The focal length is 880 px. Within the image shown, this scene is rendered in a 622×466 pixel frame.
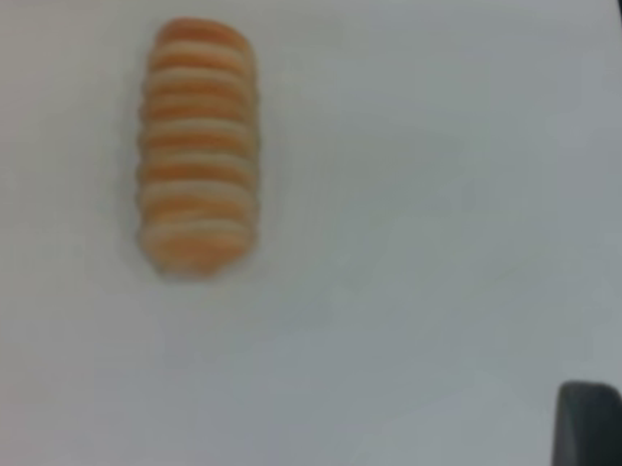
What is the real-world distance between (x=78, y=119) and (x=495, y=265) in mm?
249

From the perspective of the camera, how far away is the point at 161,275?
474 millimetres

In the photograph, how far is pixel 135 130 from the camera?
50.3 centimetres

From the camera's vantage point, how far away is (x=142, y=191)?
18.12 inches

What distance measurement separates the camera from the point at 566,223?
1.709 ft

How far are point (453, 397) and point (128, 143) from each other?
0.747 ft

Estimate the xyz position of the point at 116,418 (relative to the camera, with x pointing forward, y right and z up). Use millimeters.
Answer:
(444, -96, -92)

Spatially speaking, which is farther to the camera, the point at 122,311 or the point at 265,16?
the point at 265,16

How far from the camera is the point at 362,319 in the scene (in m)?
0.48

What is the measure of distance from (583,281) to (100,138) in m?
0.29

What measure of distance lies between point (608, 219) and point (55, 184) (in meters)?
0.32

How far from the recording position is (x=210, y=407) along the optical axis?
45.2 cm

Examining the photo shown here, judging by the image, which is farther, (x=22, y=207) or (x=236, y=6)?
(x=236, y=6)

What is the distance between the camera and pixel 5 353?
1.471 feet

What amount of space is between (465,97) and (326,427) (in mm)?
222

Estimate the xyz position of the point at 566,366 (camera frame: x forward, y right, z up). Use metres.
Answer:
(0.487, 0.143, -0.075)

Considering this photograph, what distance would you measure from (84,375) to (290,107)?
0.19m

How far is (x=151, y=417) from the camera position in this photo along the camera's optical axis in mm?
446

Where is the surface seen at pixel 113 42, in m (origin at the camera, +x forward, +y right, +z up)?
(0.522, -0.114, 0.111)

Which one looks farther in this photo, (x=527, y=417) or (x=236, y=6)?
(x=236, y=6)

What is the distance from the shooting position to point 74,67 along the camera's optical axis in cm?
51.2
